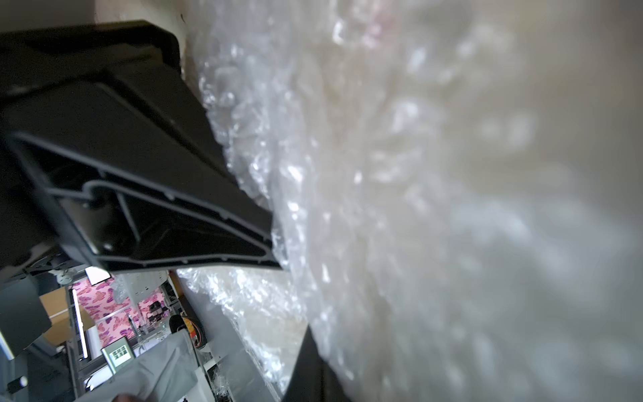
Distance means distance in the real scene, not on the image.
Input: How far is the spot at x=193, y=162 away from the spot at x=241, y=99?
Output: Roughly 0.9 inches.
Input: Who's closer to the camera, the spot at x=111, y=213 or the spot at x=97, y=153?
Output: The spot at x=97, y=153.
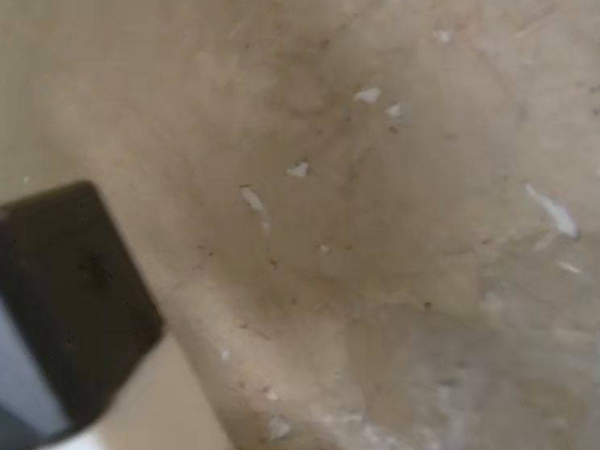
Input: How far is the spot at x=349, y=250 away from the spot at x=520, y=38?
Output: Roughly 1.8 inches.
Input: Who's closer to the camera, the spot at x=520, y=38 or the spot at x=56, y=245?
Output: The spot at x=56, y=245.
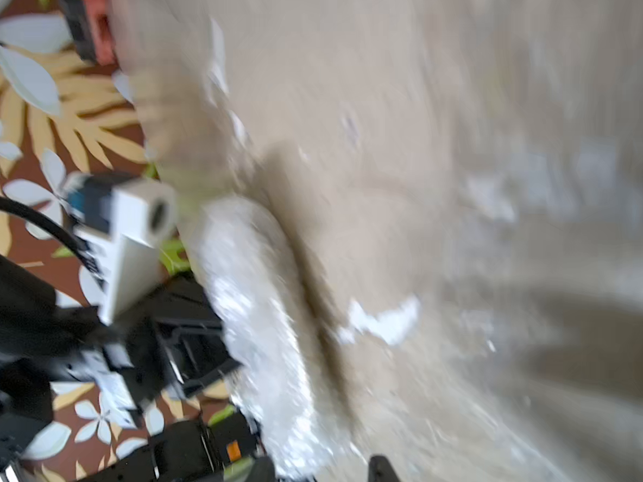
Input: How far is the spot at x=443, y=480 away from the spot at x=464, y=441?
Output: Roughly 1.1 inches.
Input: Who's closer to the camera, the spot at x=468, y=230 or the spot at x=300, y=306?
Output: The spot at x=468, y=230.
